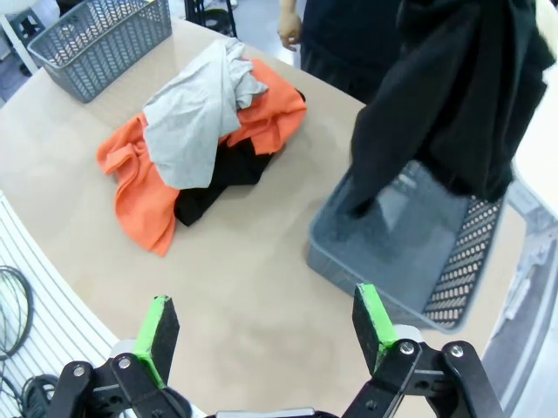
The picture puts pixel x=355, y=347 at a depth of 42 cm.
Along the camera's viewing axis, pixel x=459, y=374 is 8 cm out.
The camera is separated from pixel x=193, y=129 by 42 cm.
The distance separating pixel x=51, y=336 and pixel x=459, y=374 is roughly 74 cm.
